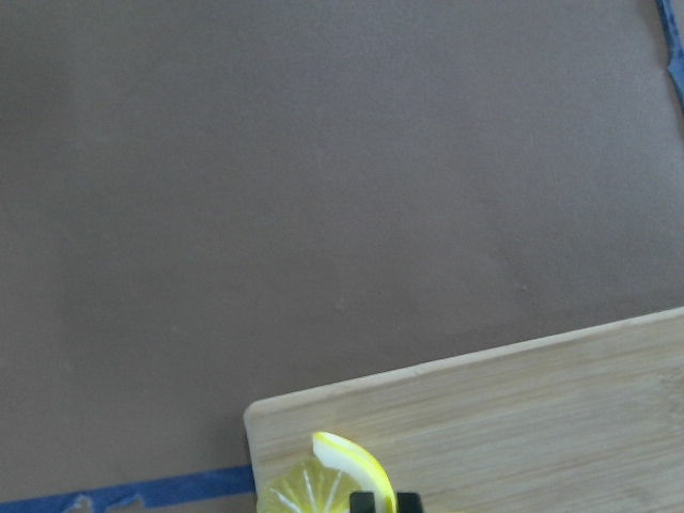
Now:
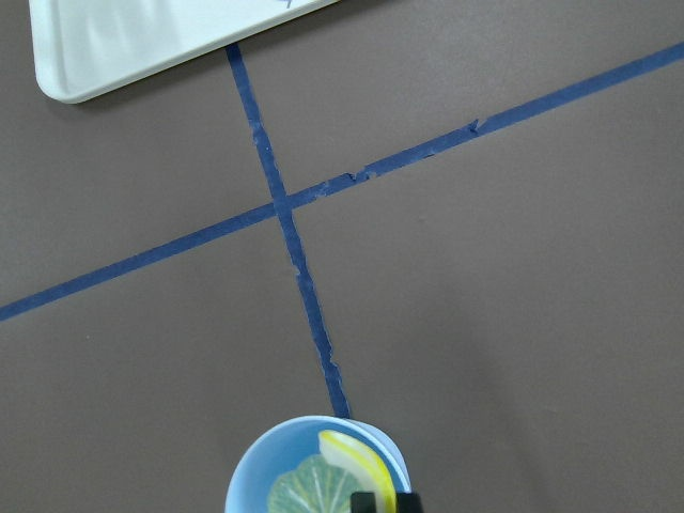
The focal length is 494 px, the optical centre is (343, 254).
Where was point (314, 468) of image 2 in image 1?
moved
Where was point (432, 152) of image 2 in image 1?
out of view
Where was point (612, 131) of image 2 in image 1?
out of view
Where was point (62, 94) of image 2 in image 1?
out of view
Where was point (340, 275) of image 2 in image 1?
out of view
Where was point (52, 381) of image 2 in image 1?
out of view
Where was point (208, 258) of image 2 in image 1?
out of view
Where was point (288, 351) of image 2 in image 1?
out of view
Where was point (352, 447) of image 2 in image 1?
moved
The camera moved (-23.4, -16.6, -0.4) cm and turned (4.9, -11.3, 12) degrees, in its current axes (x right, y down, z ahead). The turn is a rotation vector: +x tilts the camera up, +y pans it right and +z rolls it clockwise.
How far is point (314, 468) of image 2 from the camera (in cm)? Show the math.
In image 1: it moved, so can't triangulate
Estimated depth: about 18.0 cm
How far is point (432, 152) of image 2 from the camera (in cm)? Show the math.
In image 1: out of view, so can't triangulate
Estimated depth: about 30.6 cm
